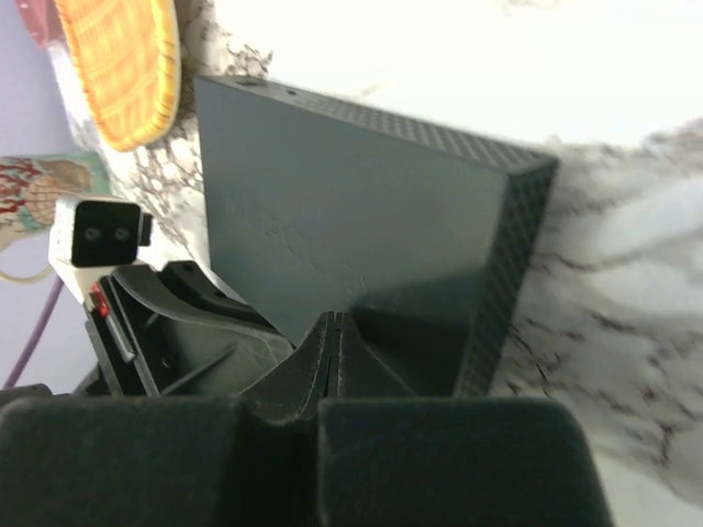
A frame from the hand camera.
Can you see whether the point at (250, 221) or the point at (361, 296) is farther from the camera?
(A) the point at (250, 221) (B) the point at (361, 296)
=> A
For the log: distance between the point at (309, 307) and the point at (234, 320)?
(A) 6.8 centimetres (B) 12.7 centimetres
=> A
In this picture, how far from the camera is the point at (309, 307)?
(A) 27.2 centimetres (B) 70.5 centimetres (C) 16.9 centimetres (D) 43.8 centimetres
=> C
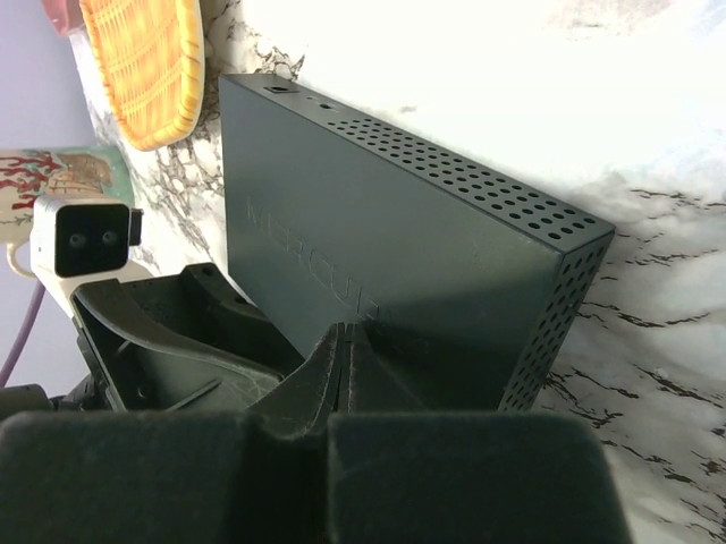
Can you see whether the point at (495, 379) or the point at (214, 258) is farther from the camera?
(A) the point at (495, 379) (B) the point at (214, 258)
=> B
For the log: distance between the point at (310, 423) and the point at (423, 326)?
(A) 2.5 centimetres (B) 5.9 centimetres (C) 3.8 centimetres
=> B
In this picture, how far from the camera is the point at (159, 226)?
(A) 43.2 centimetres (B) 85.2 centimetres (C) 60.7 centimetres
=> A
